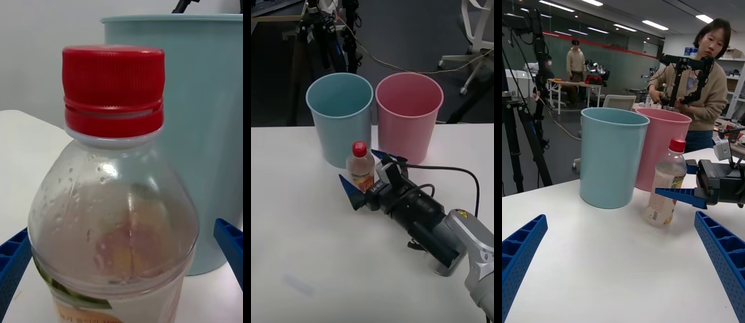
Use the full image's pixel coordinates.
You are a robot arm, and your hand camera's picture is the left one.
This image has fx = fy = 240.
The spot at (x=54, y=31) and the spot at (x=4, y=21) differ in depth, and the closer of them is the spot at (x=4, y=21).
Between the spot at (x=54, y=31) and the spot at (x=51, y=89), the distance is 30.9 centimetres.
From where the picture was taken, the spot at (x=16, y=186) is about 36.6 centimetres away.
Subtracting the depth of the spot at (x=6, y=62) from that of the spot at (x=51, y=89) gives 22.6 centimetres.
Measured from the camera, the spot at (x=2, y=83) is 117.4 centimetres away.
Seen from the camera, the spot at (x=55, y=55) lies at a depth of 132.1 centimetres.
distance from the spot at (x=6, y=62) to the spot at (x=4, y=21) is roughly 17.7 centimetres
